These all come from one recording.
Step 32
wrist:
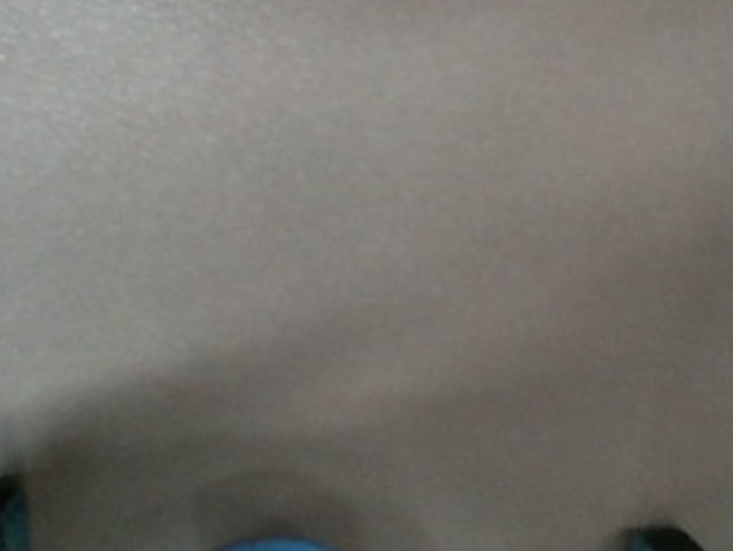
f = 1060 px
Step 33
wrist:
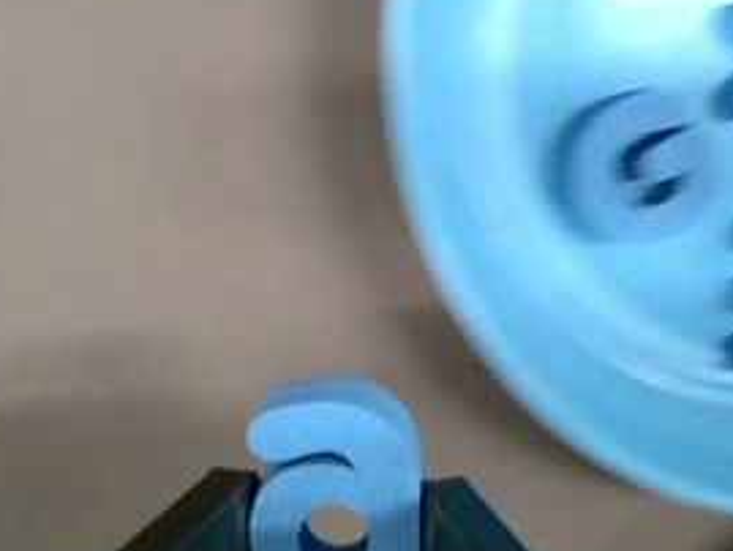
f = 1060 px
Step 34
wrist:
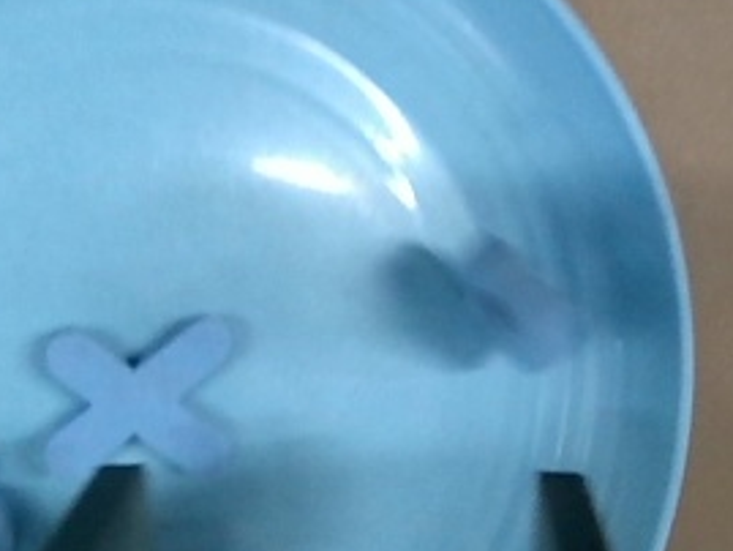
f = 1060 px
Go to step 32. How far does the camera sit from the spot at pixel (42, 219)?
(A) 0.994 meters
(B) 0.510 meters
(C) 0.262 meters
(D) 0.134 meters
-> (D) 0.134 meters
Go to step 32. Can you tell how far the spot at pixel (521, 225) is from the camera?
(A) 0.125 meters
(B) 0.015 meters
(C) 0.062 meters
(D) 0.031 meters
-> (A) 0.125 meters
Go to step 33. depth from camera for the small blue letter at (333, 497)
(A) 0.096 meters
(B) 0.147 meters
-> (B) 0.147 meters
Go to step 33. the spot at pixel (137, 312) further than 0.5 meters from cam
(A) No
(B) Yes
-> (A) No
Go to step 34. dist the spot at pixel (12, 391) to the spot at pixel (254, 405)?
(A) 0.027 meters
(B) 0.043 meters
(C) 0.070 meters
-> (B) 0.043 meters
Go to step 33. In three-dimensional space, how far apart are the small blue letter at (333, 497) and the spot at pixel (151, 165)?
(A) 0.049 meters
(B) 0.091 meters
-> (B) 0.091 meters
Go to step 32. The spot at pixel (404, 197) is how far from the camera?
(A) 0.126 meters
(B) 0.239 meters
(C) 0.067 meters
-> (A) 0.126 meters
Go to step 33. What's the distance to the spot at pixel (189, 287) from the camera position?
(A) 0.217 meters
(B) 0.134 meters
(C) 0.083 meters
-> (A) 0.217 meters
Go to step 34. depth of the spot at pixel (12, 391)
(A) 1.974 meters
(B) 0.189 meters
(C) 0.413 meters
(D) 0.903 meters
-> (B) 0.189 meters
